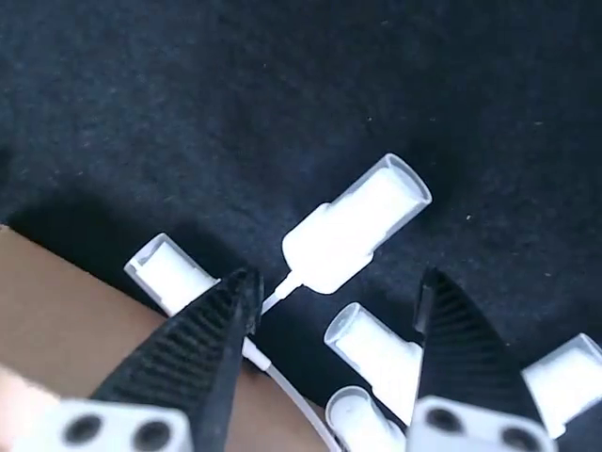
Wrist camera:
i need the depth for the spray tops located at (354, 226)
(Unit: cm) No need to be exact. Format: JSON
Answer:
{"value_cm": 12}
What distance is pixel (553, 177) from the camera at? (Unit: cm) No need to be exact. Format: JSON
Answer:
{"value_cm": 12}
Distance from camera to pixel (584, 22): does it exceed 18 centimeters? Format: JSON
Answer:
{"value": false}
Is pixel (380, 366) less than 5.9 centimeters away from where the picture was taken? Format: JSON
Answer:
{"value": false}
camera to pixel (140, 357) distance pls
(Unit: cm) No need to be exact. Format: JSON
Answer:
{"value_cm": 9}
